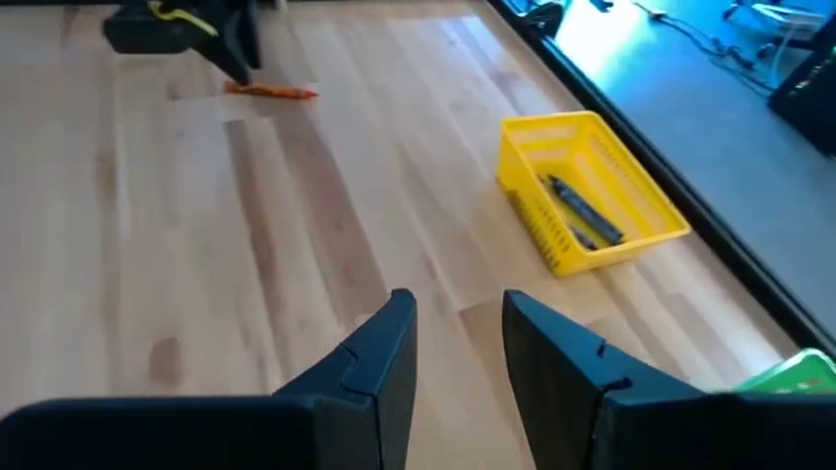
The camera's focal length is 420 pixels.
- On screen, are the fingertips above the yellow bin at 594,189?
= no
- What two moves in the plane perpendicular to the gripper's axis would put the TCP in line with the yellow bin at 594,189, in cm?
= right: 15.7, then down: 5.1
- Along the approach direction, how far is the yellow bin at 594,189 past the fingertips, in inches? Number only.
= 12.4
